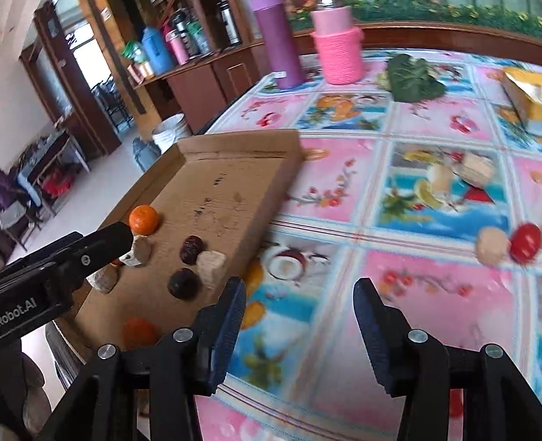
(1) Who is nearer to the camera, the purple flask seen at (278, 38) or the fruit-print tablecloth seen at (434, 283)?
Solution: the fruit-print tablecloth
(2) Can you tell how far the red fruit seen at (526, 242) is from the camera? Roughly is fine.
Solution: around 124 mm
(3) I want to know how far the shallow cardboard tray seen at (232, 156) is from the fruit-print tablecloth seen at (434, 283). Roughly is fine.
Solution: around 282 mm
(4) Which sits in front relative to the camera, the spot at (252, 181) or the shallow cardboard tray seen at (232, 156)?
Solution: the spot at (252, 181)
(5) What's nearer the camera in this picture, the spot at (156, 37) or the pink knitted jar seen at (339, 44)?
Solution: the pink knitted jar seen at (339, 44)
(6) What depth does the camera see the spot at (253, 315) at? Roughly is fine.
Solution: around 193 mm
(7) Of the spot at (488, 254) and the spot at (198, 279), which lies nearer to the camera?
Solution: the spot at (488, 254)
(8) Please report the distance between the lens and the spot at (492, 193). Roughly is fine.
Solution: around 185 mm
